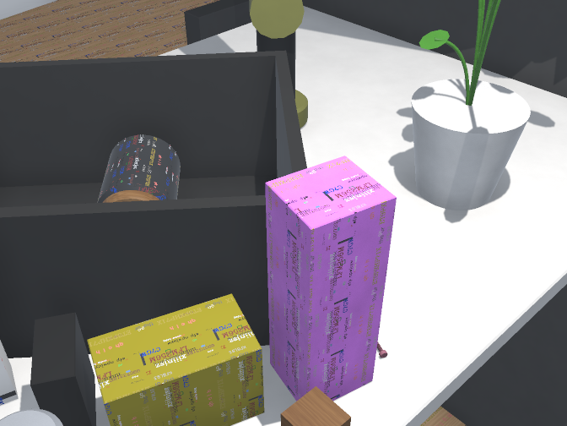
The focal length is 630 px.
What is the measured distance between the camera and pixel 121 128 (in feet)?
2.534

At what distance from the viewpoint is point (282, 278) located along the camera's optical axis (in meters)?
0.491

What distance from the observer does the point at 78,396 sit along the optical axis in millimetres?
485

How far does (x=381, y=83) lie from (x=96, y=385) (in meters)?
0.692

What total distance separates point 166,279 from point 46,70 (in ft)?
1.090

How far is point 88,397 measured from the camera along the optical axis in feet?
1.688

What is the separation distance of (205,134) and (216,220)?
0.987ft

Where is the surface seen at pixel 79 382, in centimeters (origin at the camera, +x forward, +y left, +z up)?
(48.5, 16.0, -13.3)

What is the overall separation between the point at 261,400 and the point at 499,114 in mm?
419

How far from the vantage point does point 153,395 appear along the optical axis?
0.471 meters

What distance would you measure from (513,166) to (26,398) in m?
0.654

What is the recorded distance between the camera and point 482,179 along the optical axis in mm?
736

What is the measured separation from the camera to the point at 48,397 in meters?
0.477

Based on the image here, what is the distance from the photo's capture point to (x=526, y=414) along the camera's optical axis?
4.498 ft

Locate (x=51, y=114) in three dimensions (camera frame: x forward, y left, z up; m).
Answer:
(0.753, 0.283, 0.120)

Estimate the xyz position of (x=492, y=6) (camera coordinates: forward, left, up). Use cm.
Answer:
(63.9, -21.0, 20.8)

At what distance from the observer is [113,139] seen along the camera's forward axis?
78.0 centimetres
